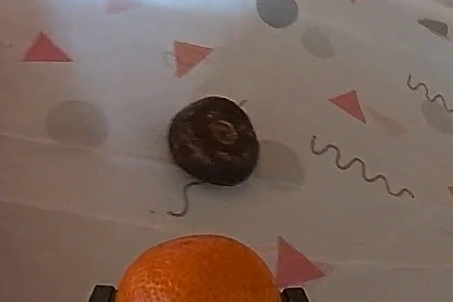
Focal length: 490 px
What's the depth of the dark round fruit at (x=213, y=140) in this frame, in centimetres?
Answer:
~21.8 centimetres
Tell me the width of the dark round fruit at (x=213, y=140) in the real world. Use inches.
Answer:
~1.6 inches
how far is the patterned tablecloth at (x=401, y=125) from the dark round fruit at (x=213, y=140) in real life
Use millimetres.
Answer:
~147 millimetres
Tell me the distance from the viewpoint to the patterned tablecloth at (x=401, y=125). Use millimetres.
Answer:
~296 millimetres
